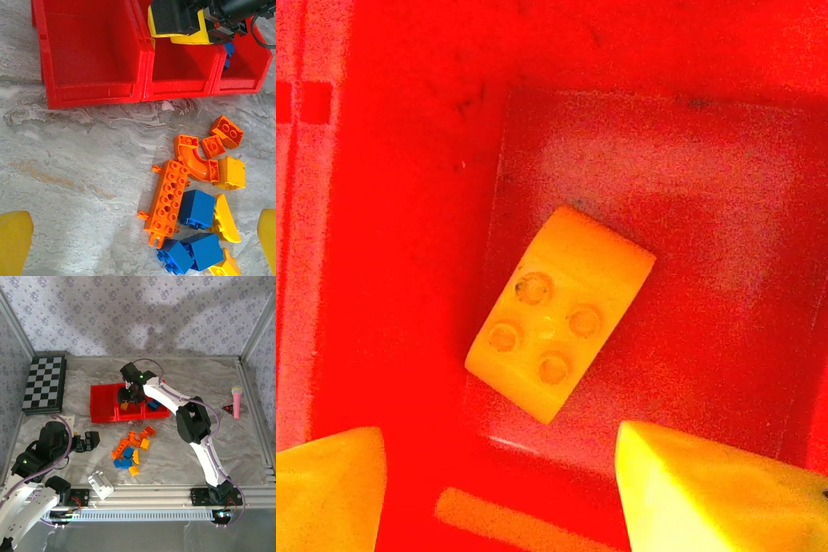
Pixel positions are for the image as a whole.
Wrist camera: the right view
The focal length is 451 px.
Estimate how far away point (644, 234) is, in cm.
13.2
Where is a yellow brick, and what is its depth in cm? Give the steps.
Location: (558, 311)
Endpoints: (502, 393), (609, 229)
Apparent span = √((609 − 502)² + (393 − 229)²) = 196 px
Real span ≈ 5.5 cm
Distance from the camera = focal length × real span ÷ apparent span = 451 × 5.5 ÷ 196 = 12.7 cm
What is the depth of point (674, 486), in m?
0.065
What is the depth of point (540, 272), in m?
0.122
